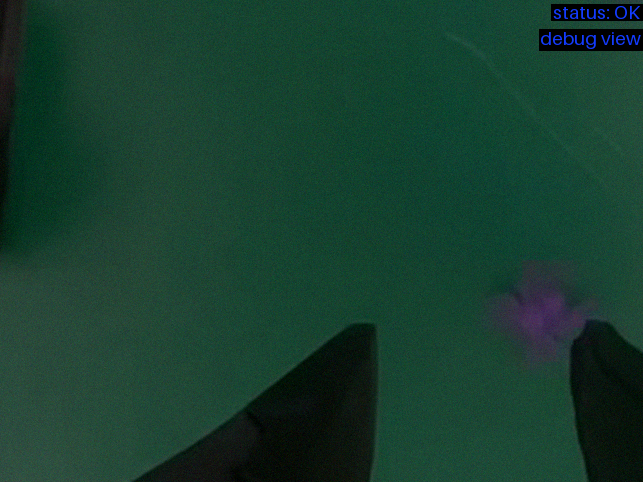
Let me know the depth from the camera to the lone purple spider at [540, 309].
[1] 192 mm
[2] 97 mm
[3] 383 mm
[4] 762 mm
[1]
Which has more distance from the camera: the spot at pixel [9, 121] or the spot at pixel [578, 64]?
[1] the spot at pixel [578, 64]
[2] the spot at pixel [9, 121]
[2]
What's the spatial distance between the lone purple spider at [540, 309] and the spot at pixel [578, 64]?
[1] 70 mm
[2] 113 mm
[1]
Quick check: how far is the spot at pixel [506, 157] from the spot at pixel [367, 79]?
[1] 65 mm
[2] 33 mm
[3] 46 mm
[3]
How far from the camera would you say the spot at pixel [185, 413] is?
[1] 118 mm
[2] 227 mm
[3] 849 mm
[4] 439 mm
[2]
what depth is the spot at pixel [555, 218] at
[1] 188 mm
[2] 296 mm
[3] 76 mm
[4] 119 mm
[1]
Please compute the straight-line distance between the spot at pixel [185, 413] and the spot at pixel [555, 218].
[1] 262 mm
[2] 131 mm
[2]
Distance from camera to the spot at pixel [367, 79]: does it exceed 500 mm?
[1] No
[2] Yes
[1]
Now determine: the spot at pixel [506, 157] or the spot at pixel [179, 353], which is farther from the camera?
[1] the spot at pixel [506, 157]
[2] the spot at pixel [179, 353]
[2]
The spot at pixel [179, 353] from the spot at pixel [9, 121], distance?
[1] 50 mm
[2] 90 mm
[2]
